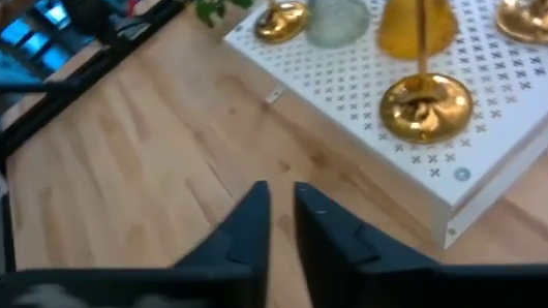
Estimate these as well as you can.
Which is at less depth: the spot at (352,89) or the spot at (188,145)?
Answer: spot at (352,89)
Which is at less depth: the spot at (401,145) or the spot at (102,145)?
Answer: spot at (401,145)
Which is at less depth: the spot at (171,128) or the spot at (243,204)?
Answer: spot at (243,204)
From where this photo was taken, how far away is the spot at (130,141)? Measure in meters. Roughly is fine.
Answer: 0.60
